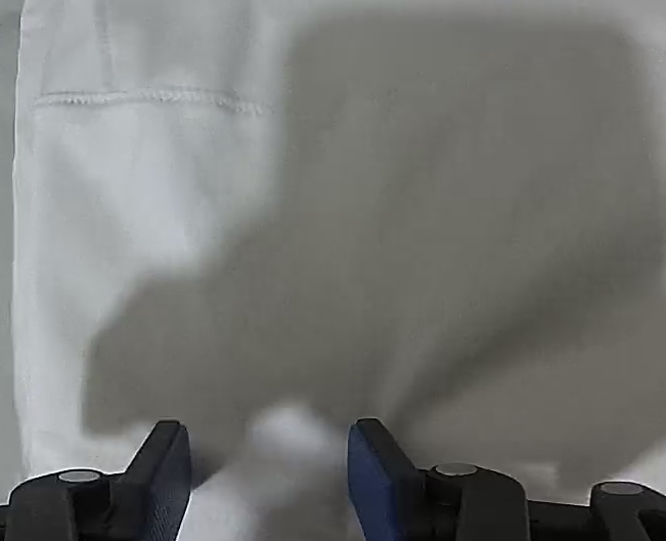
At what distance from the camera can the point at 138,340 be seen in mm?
161

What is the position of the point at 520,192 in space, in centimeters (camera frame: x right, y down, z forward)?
(4.0, -1.6, 15.7)

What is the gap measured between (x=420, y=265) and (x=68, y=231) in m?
0.082

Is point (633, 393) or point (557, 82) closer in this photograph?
point (633, 393)

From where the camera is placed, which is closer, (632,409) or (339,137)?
(632,409)

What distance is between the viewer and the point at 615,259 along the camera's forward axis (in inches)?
5.88

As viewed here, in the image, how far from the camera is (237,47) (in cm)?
18.0

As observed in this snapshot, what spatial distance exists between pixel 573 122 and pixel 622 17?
0.121 ft

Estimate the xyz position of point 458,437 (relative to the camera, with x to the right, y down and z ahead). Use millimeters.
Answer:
(25, 32, 145)

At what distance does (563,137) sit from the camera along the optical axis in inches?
6.32

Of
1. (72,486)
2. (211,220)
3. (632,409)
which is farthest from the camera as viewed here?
(211,220)

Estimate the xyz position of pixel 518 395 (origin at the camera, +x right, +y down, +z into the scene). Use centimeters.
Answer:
(3.7, 2.4, 14.6)

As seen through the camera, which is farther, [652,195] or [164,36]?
[164,36]

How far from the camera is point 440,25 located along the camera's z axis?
175 millimetres

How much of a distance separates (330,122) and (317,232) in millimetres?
27

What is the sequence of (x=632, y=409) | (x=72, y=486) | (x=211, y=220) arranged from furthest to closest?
(x=211, y=220), (x=632, y=409), (x=72, y=486)

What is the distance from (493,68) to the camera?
0.555 feet

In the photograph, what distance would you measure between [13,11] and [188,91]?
12.3 centimetres

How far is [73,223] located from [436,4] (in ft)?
0.336

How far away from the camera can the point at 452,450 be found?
0.472 ft

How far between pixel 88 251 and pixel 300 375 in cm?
5.8

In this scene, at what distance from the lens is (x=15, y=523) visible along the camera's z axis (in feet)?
0.274

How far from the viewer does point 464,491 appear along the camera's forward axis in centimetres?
9.6
